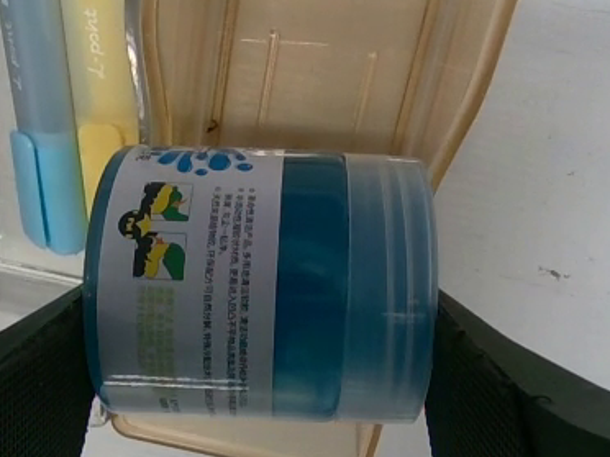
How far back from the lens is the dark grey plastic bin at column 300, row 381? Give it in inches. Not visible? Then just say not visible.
not visible
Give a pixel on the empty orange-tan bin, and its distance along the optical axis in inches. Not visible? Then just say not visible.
column 330, row 38, 8.1 in
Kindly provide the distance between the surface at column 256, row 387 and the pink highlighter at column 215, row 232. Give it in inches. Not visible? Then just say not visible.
not visible
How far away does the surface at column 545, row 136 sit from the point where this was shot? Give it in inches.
8.4 in from the camera.
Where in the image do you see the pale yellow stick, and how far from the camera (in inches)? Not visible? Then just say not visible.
column 100, row 38, 7.7 in
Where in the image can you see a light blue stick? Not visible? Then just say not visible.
column 27, row 71
